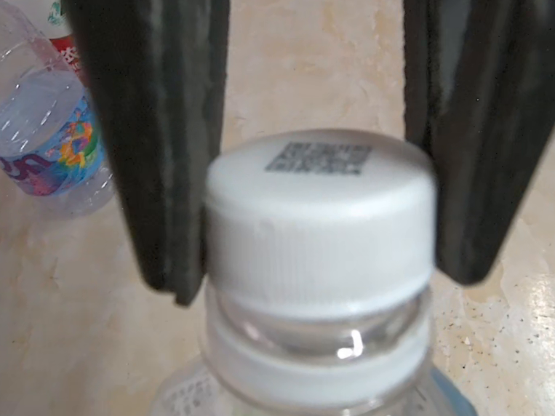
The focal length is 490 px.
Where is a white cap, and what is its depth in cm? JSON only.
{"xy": [321, 201], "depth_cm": 6.0}
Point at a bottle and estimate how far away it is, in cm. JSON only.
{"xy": [1, 73], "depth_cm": 29.0}
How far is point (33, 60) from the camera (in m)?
0.304
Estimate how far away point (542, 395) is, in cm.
29.4
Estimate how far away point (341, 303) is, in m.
0.061
